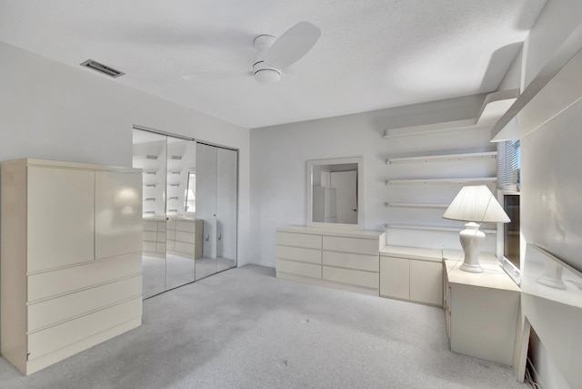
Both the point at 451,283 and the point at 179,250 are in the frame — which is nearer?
the point at 451,283

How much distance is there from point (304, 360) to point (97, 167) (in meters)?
2.45

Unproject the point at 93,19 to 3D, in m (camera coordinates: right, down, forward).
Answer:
(-1.43, -1.26, 1.88)

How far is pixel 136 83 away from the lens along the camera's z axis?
299 centimetres

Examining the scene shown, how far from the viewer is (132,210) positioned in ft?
8.59

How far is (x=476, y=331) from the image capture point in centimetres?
214

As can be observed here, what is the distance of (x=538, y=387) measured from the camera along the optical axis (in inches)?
70.5

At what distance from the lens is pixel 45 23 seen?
6.33 feet

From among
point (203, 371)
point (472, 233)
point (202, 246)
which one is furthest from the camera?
point (202, 246)

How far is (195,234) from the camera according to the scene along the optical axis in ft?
13.1

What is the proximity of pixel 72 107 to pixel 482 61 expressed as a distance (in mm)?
4010

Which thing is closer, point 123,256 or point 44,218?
point 44,218

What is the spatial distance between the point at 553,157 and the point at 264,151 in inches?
158

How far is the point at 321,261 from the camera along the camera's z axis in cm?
384

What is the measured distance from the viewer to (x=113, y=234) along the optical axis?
246cm

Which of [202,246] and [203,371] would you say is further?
[202,246]

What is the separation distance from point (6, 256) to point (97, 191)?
0.80m

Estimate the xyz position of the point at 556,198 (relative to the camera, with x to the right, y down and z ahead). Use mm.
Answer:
(1467, 20, 1438)

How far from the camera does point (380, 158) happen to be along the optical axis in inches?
153

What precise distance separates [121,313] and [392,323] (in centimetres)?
270

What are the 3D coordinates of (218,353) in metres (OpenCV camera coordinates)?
(-0.61, 1.33, 2.20)

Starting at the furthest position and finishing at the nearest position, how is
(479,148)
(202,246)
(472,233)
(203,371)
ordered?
(202,246), (479,148), (472,233), (203,371)

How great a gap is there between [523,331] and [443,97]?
2733 mm
